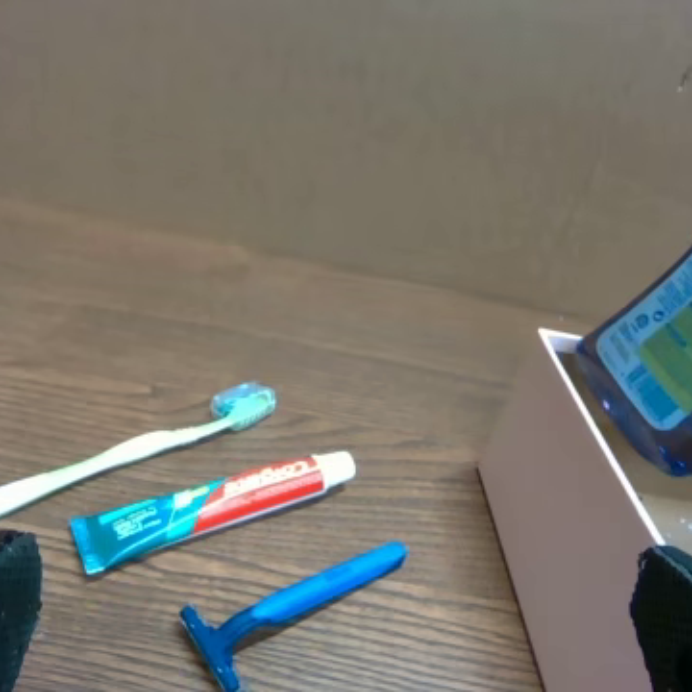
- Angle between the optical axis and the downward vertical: 60 deg
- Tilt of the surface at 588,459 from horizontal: 89 deg
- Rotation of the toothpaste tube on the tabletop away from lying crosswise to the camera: 29 deg
